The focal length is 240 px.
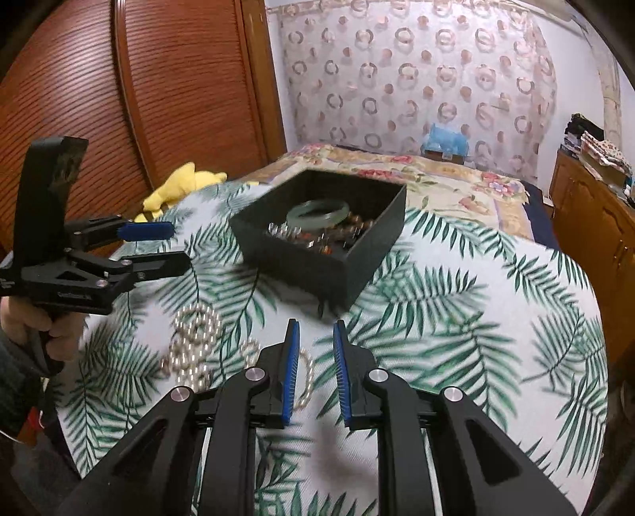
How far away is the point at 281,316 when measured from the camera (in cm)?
20.0

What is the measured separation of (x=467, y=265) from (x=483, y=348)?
0.092m

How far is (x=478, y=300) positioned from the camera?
17.9cm

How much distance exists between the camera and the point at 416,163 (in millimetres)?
1144

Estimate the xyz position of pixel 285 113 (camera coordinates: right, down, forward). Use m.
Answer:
(-0.308, -1.512, 2.047)

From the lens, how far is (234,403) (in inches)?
2.46

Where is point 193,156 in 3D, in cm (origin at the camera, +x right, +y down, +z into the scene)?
(-56.6, -50.8, 93.6)

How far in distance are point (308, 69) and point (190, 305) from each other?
7.480 feet

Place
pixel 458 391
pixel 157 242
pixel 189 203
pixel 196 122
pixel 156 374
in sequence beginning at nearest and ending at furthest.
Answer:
pixel 458 391
pixel 156 374
pixel 157 242
pixel 189 203
pixel 196 122

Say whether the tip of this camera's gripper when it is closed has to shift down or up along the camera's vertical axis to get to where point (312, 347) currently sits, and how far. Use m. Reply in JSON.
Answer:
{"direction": "down", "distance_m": 0.023}

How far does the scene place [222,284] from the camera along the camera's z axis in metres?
0.239

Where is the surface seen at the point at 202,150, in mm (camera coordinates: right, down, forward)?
(-538, -554, 967)

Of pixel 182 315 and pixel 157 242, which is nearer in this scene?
pixel 182 315

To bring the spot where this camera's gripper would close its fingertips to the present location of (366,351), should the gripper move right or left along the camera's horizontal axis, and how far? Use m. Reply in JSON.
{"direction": "right", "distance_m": 0.020}

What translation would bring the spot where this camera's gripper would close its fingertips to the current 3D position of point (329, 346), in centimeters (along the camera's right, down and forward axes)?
(0.9, 2.2, 4.5)

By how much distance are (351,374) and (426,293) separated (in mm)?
141

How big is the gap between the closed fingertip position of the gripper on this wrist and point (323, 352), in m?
0.050

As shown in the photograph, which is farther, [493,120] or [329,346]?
[493,120]

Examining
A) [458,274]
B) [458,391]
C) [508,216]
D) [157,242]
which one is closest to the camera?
[458,391]

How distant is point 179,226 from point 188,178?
40.7cm

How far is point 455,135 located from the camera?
4.811ft

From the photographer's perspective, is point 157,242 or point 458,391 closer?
point 458,391

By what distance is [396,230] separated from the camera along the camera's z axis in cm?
23.3

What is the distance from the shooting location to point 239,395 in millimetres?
66

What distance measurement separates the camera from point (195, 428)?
58mm

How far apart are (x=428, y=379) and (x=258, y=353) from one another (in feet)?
0.416

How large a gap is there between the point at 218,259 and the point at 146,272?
0.458 feet
